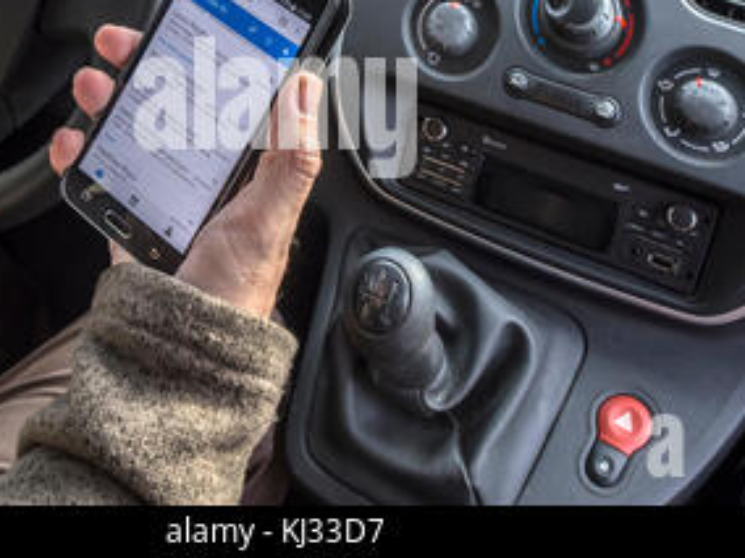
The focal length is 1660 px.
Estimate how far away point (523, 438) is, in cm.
91.1
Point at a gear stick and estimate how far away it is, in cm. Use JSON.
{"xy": [397, 323], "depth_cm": 85.7}
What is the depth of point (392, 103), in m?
0.971
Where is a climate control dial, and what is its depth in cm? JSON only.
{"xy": [706, 108], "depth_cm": 87.3}
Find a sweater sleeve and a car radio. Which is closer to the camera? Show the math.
Sweater sleeve: pixel (156, 402), depth ~ 73.5 cm
Car radio: pixel (565, 200), depth ~ 93.5 cm
Comparison: 73.5 < 93.5
Answer: sweater sleeve
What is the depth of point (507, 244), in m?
0.947
